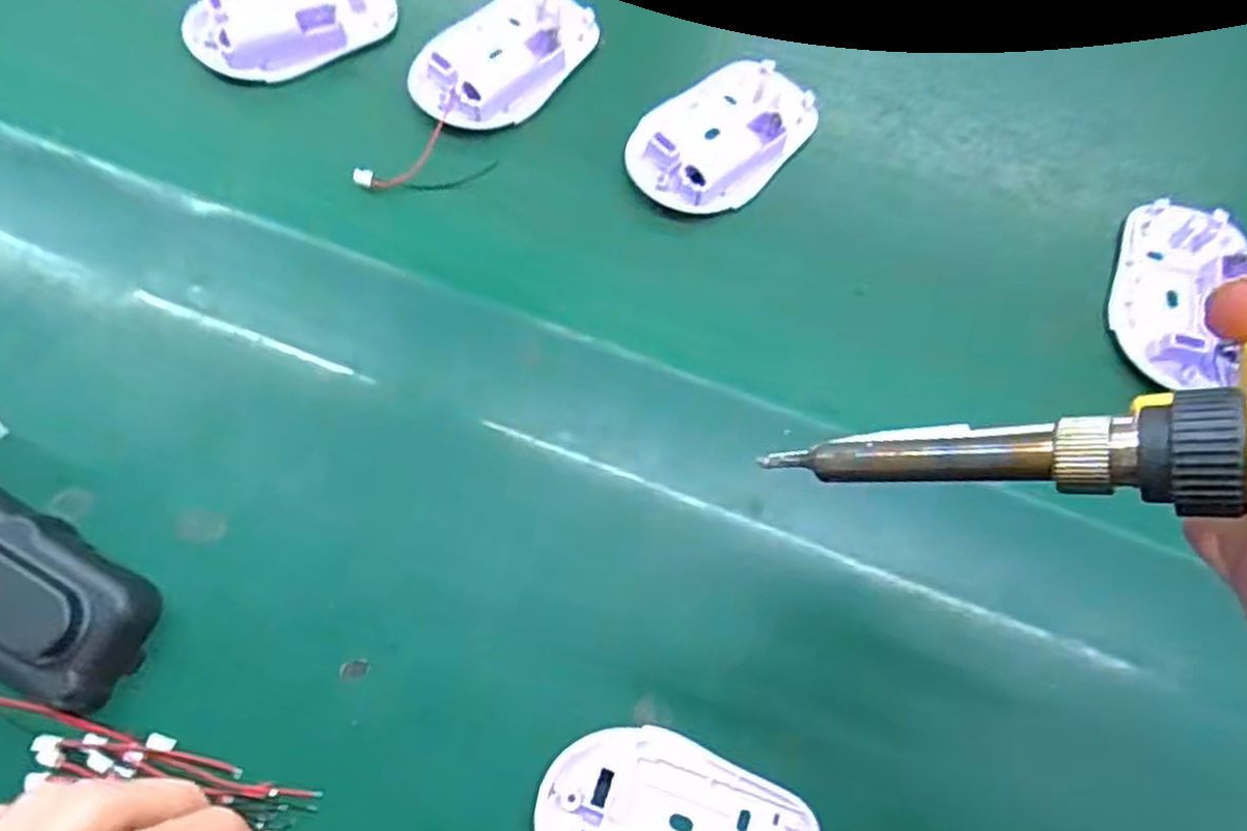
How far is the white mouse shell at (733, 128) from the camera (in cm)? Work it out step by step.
Edge pixels: (773, 60), (646, 197)
True size ≈ 8.5 cm
Apparent size = sqrt((773 - 646)^2 + (197 - 60)^2) = 187 px
Focal length ≈ 800 px
Distance = focal length * true size / apparent size = 800 * 8.5 / 187 = 36.4 cm
